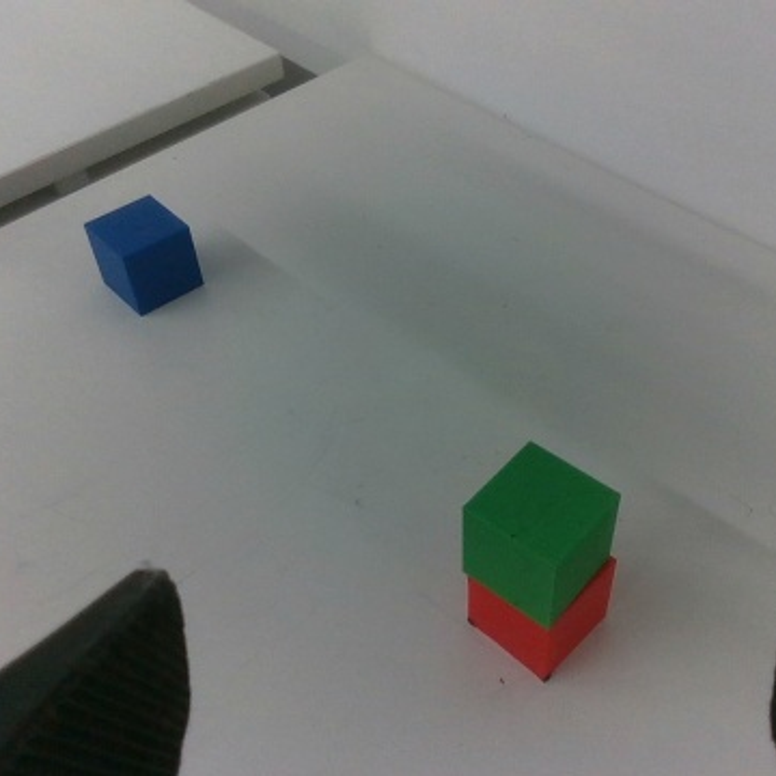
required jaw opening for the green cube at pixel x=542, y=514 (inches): 2.5
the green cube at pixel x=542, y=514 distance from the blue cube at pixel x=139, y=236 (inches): 13.9
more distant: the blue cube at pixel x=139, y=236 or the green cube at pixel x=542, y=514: blue cube
